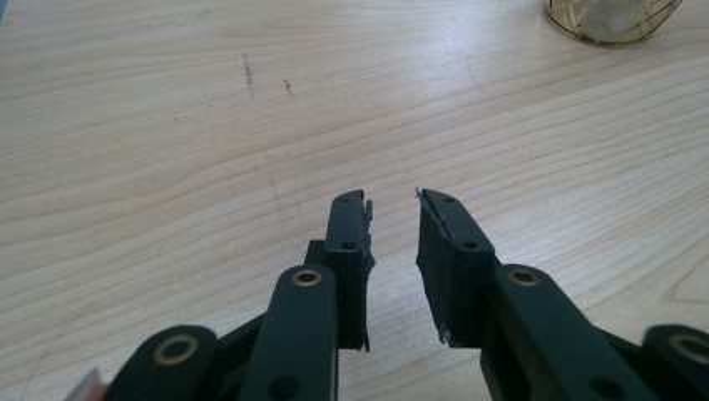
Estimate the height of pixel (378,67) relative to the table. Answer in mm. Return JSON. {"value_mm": 0}
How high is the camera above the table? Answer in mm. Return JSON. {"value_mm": 141}
